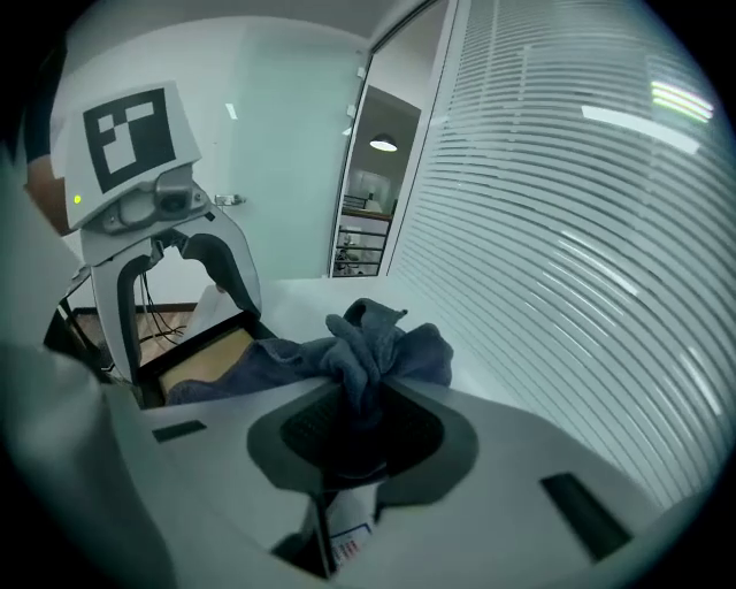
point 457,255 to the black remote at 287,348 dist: not in frame
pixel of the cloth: 369,352
